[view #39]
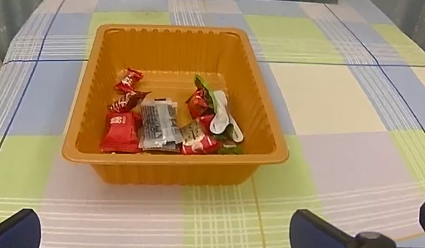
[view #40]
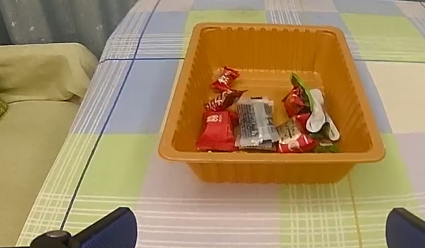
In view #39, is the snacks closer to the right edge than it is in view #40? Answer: No.
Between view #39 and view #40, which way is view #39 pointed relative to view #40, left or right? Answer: Right.
